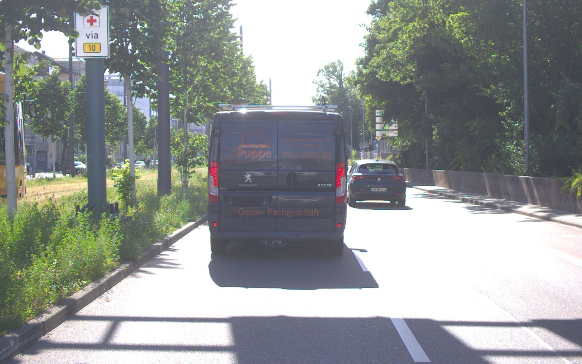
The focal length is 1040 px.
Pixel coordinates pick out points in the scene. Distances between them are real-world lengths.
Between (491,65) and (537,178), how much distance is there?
1298 cm

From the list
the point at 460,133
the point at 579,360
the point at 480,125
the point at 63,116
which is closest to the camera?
the point at 579,360

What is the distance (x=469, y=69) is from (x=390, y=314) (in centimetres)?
4135

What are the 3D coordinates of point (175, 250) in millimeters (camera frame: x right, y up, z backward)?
(-1760, -1102, -16020)

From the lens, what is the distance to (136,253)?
13.6m

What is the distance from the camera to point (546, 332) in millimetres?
9033

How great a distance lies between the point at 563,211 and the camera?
1013 inches

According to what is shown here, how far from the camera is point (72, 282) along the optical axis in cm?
992

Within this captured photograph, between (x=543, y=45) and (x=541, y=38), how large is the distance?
3.96ft

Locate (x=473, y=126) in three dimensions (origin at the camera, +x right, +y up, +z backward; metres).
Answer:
(8.48, 2.39, -47.66)

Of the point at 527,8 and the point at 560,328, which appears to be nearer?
the point at 560,328

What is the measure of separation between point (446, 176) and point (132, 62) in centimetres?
3128

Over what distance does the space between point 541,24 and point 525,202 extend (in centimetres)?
735

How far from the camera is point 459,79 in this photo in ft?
164

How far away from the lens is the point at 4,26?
42.5 ft

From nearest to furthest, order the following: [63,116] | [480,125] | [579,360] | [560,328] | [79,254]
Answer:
1. [579,360]
2. [560,328]
3. [79,254]
4. [480,125]
5. [63,116]

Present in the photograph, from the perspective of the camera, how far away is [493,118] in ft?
146

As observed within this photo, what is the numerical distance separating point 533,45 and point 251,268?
22.8m

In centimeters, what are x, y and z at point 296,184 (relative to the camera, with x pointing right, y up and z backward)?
(10, -8, -1447)

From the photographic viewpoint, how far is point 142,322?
938 cm

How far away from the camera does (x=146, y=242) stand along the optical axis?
1379 cm

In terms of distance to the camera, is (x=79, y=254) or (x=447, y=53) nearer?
(x=79, y=254)
